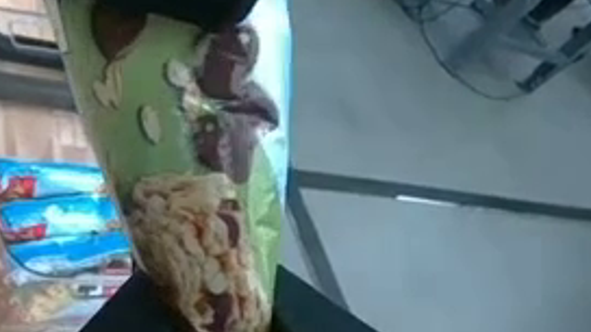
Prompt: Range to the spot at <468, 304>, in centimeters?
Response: 241.9 cm.

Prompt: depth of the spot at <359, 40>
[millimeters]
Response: 3163 mm.

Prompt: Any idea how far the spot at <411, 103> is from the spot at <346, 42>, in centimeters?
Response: 36.9 cm.

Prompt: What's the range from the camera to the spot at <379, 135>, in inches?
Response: 108.1 in.

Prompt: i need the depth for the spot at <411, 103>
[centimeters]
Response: 306.9 cm.

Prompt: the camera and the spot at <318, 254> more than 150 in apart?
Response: No.

